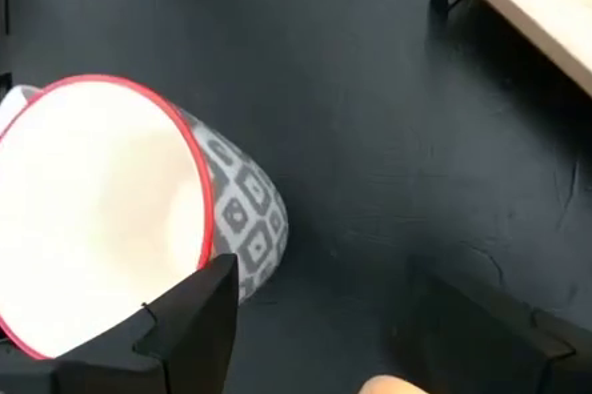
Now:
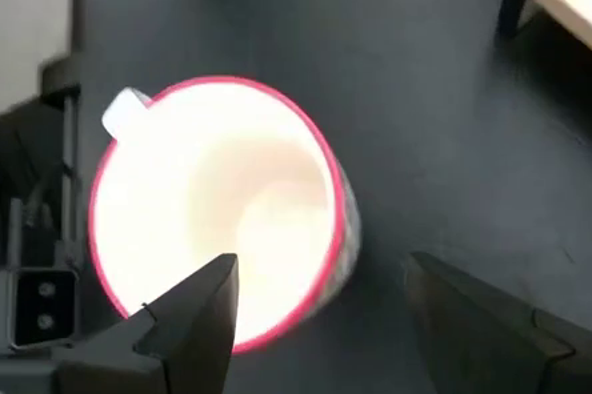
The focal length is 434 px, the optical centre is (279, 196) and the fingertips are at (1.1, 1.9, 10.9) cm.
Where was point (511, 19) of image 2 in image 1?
out of view
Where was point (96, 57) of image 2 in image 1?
[26, 43]
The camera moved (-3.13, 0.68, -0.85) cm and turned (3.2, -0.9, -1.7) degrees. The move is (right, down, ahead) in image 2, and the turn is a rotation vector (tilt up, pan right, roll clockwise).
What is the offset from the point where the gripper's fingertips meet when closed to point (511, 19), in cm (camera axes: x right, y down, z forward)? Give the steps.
In image 1: out of view, so can't triangulate
Depth ~ 19.9 cm
Right of the camera ~ 10.8 cm
Down from the camera ~ -8.2 cm
From the fingertips = (right, down, depth) - fingertips = (10.8, -8.2, 19.9) - (1.1, 1.9, 10.9) = (9.7, -10.1, 9.0) cm
Is that point where the fingertips would close? no
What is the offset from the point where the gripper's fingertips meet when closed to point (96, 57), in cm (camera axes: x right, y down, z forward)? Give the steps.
In image 1: (26, 43)
Lens distortion: small
Corrected for the turn = (26, 43) rotated by (-3.2, 0.9, 1.7) degrees = (44, 64)
Parallax in x = 44 - 96 = -52 px
Pixels from centre = 44 - 279 = -235 px
Depth = (focal length * move right - pixels from centre * move ahead) / parallax = (434 * (-3.13) - (-235) * (-0.85)) / (-52) = (-1358.42 - 199.75) / (-52) = -1558.17 / (-52) = 30.0 cm
Right of the camera = (x - centre x) * depth / focal length = (96 - 279) * 30.0 / 434 = -12.6 cm
Down from the camera = (y - centre y) * depth / focal length = (57 - 196) * 30.0 / 434 = -9.6 cm
From the fingertips = (right, down, depth) - fingertips = (-12.6, -9.6, 30.0) - (1.1, 1.9, 10.9) = (-13.7, -11.5, 19.1) cm
Is that point where the fingertips would close? no
